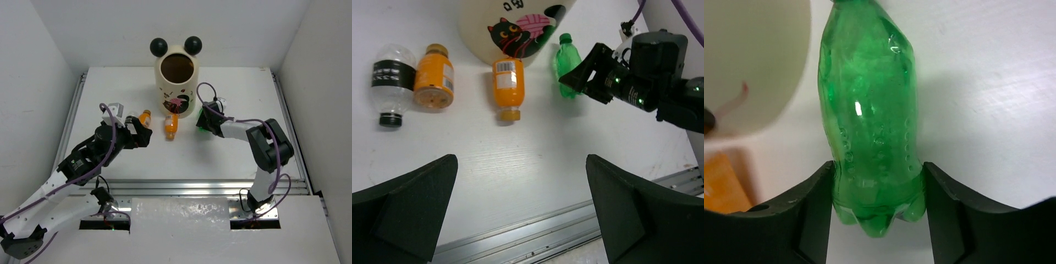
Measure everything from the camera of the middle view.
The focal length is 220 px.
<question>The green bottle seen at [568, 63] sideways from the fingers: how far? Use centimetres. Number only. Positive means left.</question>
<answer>-9.7</answer>
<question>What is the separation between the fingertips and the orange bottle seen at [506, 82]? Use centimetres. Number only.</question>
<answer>27.7</answer>
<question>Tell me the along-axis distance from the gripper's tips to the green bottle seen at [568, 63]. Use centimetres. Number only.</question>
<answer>36.2</answer>
